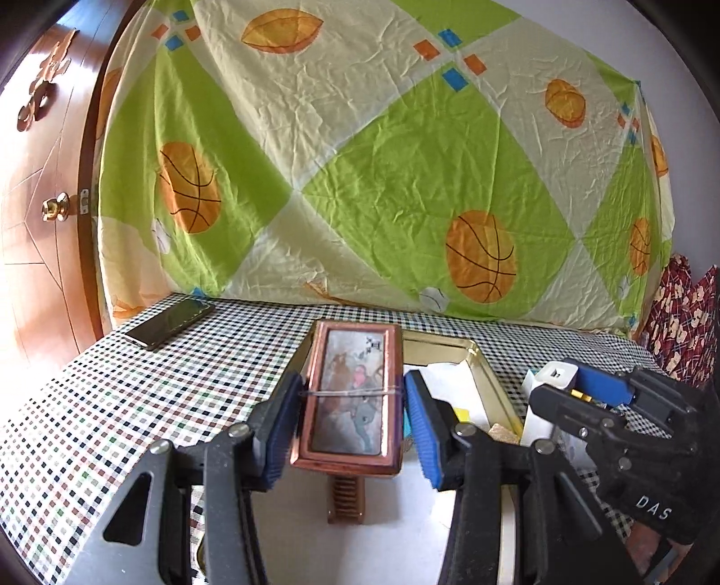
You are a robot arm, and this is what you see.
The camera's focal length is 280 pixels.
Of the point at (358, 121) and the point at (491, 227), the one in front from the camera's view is the point at (358, 121).
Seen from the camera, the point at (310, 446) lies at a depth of 9.3 cm.
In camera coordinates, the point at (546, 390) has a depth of 11.0 cm.
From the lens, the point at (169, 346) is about 30.6 cm away.
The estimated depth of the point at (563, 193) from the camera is 38.2 cm.
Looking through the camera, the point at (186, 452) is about 6.8 cm away.
